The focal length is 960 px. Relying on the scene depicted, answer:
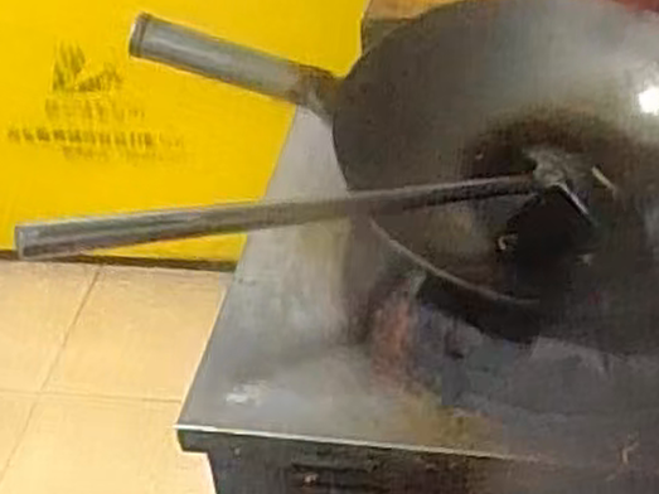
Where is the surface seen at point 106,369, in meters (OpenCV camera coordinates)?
(-0.398, 0.223, 1.799)

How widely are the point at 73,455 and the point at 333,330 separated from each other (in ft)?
3.611

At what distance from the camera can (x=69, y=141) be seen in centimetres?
170.6

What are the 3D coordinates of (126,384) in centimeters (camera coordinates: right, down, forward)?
(-36.2, 25.0, 179.4)

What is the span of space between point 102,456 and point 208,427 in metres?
1.088

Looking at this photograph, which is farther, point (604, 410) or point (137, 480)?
point (137, 480)

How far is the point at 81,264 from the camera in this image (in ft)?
6.269

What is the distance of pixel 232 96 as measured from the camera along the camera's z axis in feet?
5.227

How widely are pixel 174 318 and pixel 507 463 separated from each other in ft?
4.012

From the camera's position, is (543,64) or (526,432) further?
(543,64)

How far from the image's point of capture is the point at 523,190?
0.775m

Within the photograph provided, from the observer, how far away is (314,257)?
872 millimetres

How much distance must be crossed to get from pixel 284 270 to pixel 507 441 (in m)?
0.271

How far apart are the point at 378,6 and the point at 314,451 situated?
479 mm

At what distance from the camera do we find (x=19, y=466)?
1.770 metres

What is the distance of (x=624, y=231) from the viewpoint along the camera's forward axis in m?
0.788

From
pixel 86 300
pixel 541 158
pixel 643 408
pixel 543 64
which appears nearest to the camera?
pixel 643 408

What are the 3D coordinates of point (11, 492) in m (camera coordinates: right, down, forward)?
(-0.551, 0.430, 1.758)

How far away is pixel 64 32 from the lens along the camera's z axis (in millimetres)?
1572

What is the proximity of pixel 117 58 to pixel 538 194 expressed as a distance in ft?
3.263

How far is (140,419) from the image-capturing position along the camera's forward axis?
1767 mm

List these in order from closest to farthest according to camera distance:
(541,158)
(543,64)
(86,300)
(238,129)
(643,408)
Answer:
(643,408)
(541,158)
(543,64)
(238,129)
(86,300)

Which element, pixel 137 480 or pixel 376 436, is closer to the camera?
pixel 376 436
